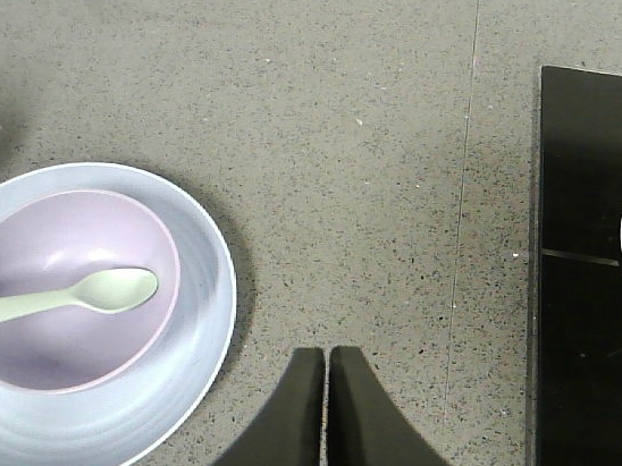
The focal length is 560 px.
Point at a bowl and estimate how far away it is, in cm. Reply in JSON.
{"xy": [62, 237], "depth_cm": 39.7}
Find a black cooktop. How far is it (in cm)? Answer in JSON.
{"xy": [615, 411], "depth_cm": 37.2}
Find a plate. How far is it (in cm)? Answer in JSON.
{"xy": [32, 442], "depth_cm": 34.4}
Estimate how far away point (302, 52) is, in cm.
51.2
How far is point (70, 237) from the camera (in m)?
0.398
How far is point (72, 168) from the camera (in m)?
0.414
